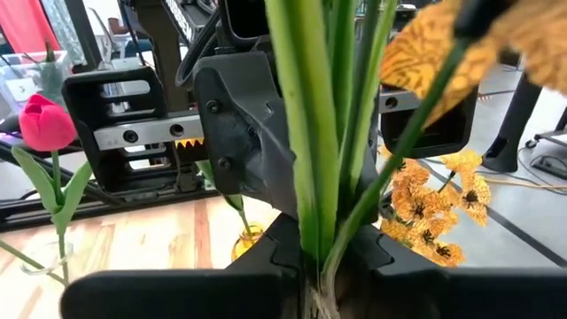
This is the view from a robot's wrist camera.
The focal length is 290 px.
Q1. Which direction in the camera image, left or right, would you advise sending the gripper so it ends up farther from the green leaf at pixel 36,173?
A1. right

Q2. A gripper heading camera-right to come level with the red tulip at pixel 46,122 halts here. Which error is this, stopped short or overshot?
A2. overshot

